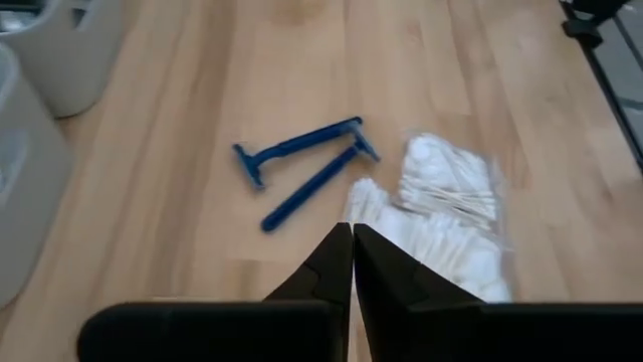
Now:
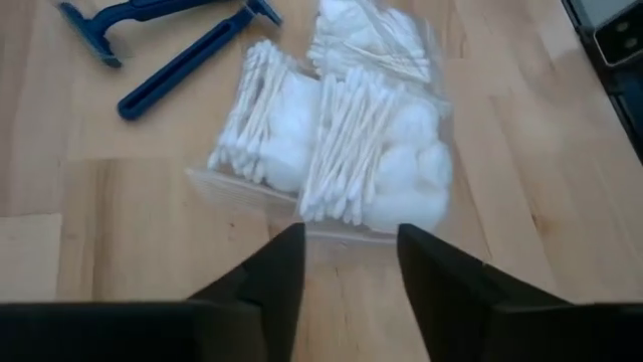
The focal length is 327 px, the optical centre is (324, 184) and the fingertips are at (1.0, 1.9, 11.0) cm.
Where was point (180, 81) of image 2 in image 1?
[302, 204]
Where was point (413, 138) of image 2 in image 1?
[479, 278]
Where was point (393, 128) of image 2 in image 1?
[463, 268]
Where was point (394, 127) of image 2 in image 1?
[464, 267]
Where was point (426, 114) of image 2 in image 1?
[491, 258]
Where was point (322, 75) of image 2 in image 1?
[409, 211]
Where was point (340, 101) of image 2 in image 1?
[424, 240]
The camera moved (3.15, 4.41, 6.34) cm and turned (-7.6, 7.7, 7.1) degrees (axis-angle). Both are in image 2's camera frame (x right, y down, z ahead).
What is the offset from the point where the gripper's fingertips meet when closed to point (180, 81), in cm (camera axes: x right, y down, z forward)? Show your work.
Match in image 1: (302, 204)
Lens distortion: small
With the camera's turn undone = (302, 204) rotated by (7.6, -7.7, -7.1) degrees = (257, 166)
Parallax in y = 166 - 81 = 85 px
Pixels from centre = 166 - 184 = -18 px
Depth = (focal length * move down - pixels from centre * move ahead) / parallax = (327 * 4.41 - (-18) * 6.34) / 85 = (1442.07 - (-114.12)) / 85 = 1556.19 / 85 = 18.3 cm
Right of the camera = (x - centre x) * depth / focal length = (180 - 324) * 18.3 / 327 = -8.1 cm
Down from the camera = (y - centre y) * depth / focal length = (81 - 184) * 18.3 / 327 = -5.8 cm
From the fingertips = (right, down, depth) - fingertips = (-8.1, -5.8, 18.3) - (1.0, 1.9, 11.0) = (-9.1, -7.7, 7.3) cm
Would the fingertips close on that exact spot? no
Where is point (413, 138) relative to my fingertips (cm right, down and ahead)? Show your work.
Match in image 1: (479, 278)
Lens distortion: small
With the camera's turn undone = (479, 278) rotated by (7.6, -7.7, -7.1) degrees = (432, 213)
Parallax in y = 213 - 138 = 75 px
Pixels from centre = 213 - 184 = 29 px
Depth = (focal length * move down - pixels from centre * move ahead) / parallax = (327 * 4.41 - 29 * 6.34) / 75 = (1442.07 - 183.86) / 75 = 1258.21 / 75 = 16.8 cm
Right of the camera = (x - centre x) * depth / focal length = (413 - 324) * 16.8 / 327 = 4.6 cm
Down from the camera = (y - centre y) * depth / focal length = (138 - 184) * 16.8 / 327 = -2.4 cm
From the fingertips = (right, down, depth) - fingertips = (4.6, -2.4, 16.8) - (1.0, 1.9, 11.0) = (3.6, -4.3, 5.8) cm
Would the fingertips close on that exact spot? no
